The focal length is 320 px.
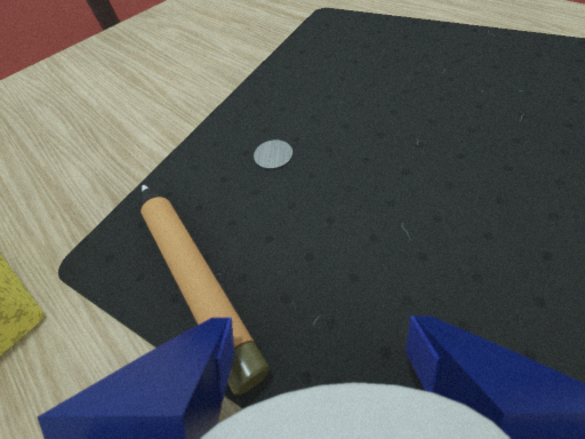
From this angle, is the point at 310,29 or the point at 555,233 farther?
the point at 310,29

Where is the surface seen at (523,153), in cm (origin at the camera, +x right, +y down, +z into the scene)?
(12.3, -3.5, 16.7)

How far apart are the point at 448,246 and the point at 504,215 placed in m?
0.03

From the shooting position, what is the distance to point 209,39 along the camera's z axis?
0.28 metres

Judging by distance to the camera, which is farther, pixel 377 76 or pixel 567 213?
pixel 377 76

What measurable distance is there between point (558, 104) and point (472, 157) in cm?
6.9

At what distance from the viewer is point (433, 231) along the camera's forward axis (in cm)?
14.7

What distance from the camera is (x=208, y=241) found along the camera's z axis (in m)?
0.16

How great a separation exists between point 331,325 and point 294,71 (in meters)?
0.19

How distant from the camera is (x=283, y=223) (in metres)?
0.16

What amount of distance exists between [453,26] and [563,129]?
127mm

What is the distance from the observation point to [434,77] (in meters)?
0.21

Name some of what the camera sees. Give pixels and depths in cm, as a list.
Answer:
- coin [273, 154]: 18.5 cm
- marker [201, 288]: 12.8 cm

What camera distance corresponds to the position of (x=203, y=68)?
25.7 cm

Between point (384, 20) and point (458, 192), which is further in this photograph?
point (384, 20)

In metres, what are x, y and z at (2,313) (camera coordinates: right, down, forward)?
(-0.119, 0.039, 0.129)

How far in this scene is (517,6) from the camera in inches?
10.03

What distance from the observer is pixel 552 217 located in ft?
0.47
